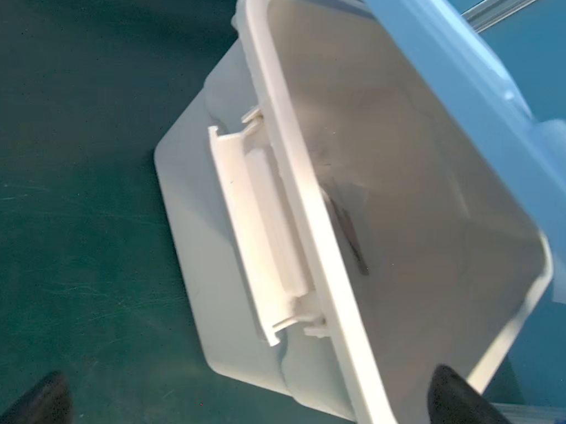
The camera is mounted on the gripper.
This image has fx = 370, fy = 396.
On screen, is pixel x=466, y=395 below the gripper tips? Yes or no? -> Yes
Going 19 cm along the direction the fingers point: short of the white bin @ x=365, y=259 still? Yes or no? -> Yes
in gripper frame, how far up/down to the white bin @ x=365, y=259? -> Down: 19.5 cm
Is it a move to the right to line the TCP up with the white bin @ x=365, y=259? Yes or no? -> Yes
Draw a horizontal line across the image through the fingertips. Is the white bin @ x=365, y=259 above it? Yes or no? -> Yes
